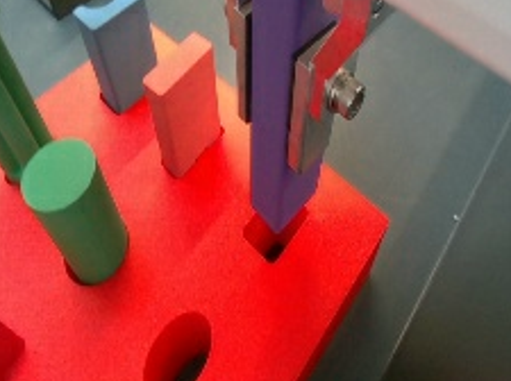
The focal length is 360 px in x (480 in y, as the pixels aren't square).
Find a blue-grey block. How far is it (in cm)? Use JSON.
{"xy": [116, 35], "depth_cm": 21.9}
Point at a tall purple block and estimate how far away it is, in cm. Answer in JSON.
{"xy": [289, 12], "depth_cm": 11.0}
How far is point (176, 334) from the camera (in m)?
0.189
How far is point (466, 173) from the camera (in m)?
0.284
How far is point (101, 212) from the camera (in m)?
0.167
